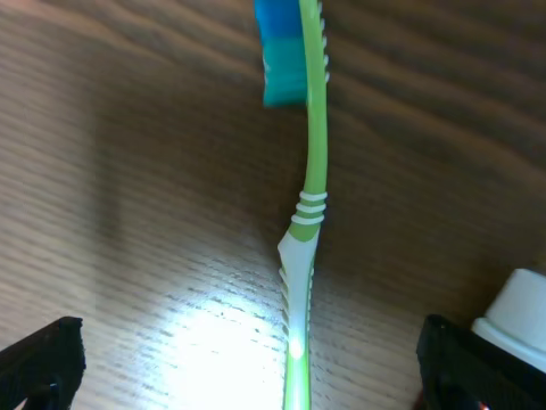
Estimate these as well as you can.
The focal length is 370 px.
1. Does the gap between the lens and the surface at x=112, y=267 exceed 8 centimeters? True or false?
true
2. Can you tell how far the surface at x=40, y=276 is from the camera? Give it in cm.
Close to 11.9 centimeters.
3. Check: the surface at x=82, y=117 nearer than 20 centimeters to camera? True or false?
true
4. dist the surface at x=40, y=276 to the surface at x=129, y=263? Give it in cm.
It's about 3.1 centimeters.
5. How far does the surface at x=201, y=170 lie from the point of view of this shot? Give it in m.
0.116 meters.
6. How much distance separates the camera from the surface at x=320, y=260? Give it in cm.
Around 12.2 centimeters.
